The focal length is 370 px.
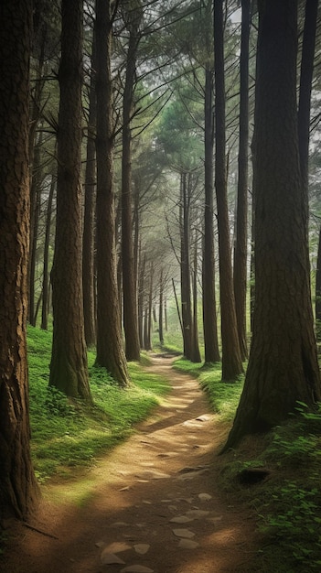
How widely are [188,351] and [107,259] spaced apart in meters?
15.9

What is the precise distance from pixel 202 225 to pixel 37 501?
22679 mm

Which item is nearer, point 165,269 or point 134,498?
point 134,498

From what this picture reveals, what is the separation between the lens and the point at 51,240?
1114 inches

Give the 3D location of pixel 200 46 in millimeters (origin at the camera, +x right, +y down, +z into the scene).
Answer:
(1392, -8307, 12641)

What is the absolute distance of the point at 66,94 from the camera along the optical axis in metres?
6.81

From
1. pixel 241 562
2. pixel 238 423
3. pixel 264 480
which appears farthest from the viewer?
pixel 238 423

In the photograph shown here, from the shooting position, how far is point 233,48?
13719 millimetres

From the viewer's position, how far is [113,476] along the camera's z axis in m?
4.63

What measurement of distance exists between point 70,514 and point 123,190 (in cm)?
1233

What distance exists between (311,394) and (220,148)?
8.47 m

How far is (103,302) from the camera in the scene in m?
9.58

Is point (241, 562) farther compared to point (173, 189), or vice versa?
point (173, 189)

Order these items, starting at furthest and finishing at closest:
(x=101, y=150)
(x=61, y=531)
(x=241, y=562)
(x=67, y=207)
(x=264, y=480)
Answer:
(x=101, y=150) → (x=67, y=207) → (x=264, y=480) → (x=61, y=531) → (x=241, y=562)

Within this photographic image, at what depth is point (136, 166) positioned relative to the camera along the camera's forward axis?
20203 mm

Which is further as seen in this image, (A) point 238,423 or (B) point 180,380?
(B) point 180,380

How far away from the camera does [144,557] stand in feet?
9.15

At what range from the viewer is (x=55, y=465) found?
14.9ft

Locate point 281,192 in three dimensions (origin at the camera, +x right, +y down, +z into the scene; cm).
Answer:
(164, -128, 498)

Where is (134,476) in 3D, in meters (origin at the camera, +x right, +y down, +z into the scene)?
(-0.33, 2.47, 4.75)

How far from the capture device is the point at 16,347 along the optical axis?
122 inches

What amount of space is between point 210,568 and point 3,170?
11.4ft

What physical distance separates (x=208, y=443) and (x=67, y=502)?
308 cm
